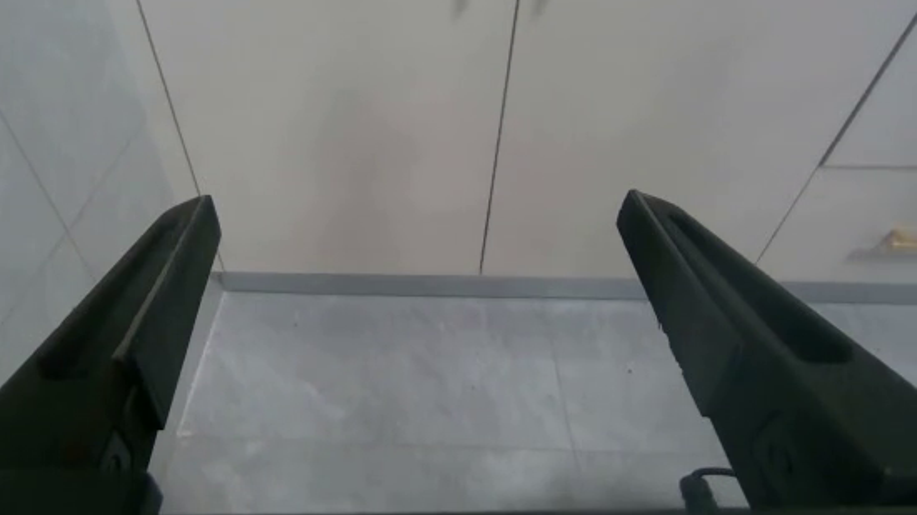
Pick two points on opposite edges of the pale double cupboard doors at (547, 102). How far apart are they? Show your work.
True size: about 83.9 cm
Opposite edges: (174, 102), (854, 102)
Size in the image = 854 - 174 = 680 px
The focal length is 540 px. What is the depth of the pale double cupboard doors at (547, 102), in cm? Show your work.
Depth = focal length * true size / size in the image = 540 * 83.9 / 680 = 66.6 cm
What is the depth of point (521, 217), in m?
0.78
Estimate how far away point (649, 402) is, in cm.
79.9
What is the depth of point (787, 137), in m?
0.67
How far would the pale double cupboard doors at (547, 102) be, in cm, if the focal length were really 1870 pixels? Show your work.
Depth = focal length * true size / size in the image = 1870 * 83.9 / 680 = 230.7 cm
